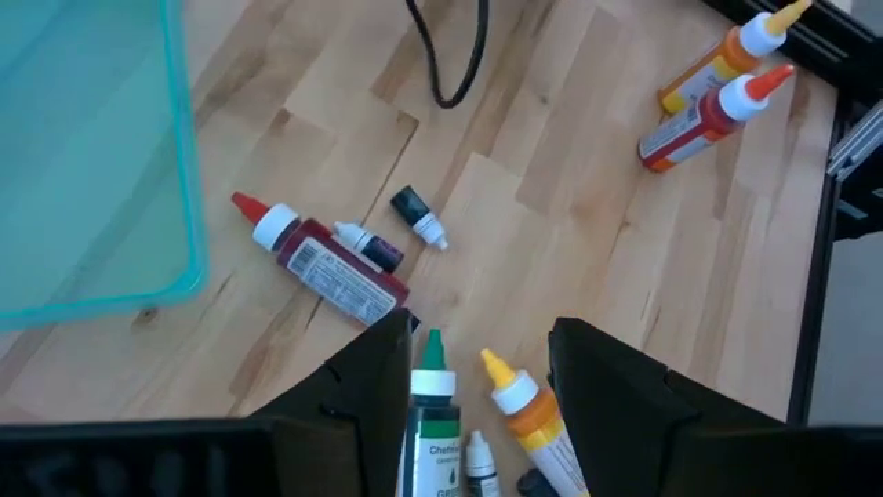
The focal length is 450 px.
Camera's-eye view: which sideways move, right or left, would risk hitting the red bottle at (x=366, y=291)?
Left

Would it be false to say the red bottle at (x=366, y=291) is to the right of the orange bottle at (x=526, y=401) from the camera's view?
Yes

